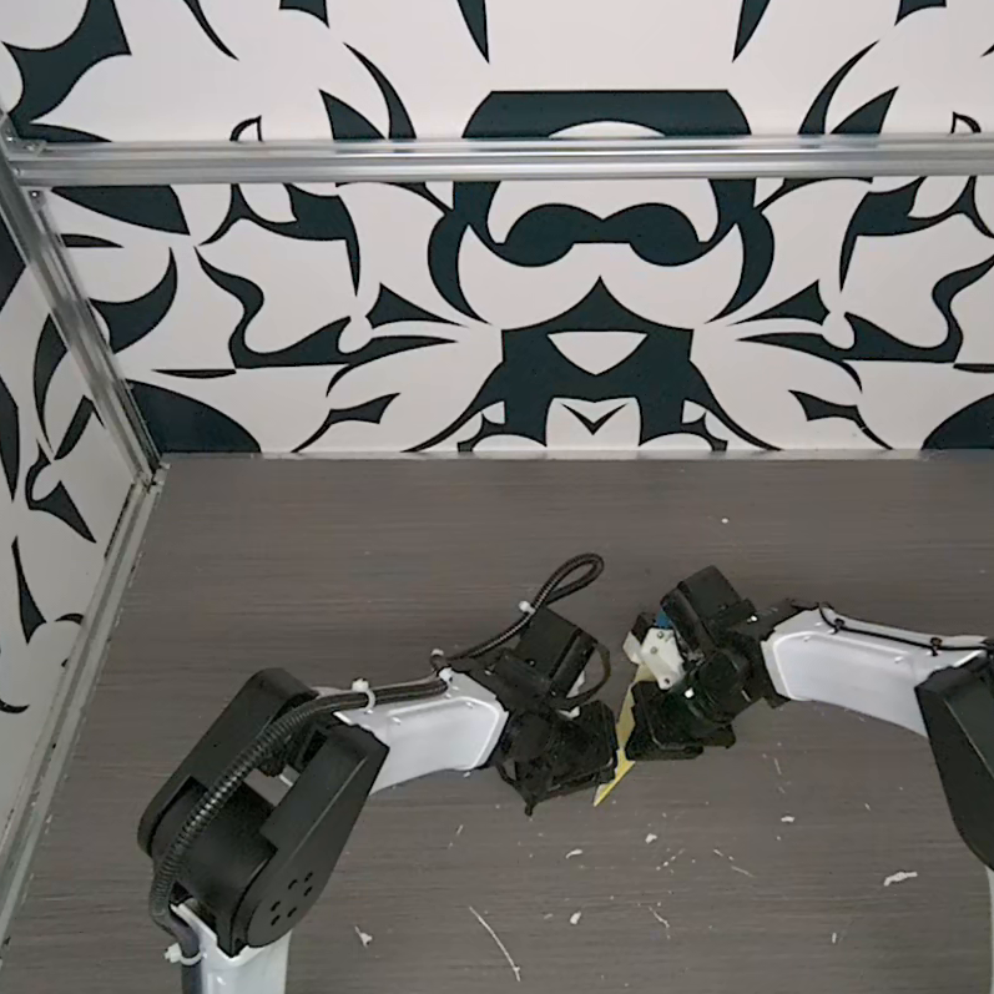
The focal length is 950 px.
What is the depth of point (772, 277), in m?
1.098
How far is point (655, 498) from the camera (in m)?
1.274
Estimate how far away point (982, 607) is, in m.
1.132
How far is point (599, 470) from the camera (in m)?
1.257
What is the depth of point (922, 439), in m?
1.284
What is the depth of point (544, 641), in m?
0.791
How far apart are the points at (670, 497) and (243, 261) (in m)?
0.598
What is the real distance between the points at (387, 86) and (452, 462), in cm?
48.5
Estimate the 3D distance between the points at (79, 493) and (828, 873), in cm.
93.2
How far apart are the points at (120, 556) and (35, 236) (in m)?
0.395
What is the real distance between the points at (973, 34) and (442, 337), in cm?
63.3
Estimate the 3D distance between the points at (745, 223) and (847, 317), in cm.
19.2
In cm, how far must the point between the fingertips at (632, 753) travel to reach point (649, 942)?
18.6
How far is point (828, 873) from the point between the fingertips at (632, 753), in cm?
21.7
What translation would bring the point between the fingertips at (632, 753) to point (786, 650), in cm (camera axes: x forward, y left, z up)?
-25.6, -9.5, 13.2
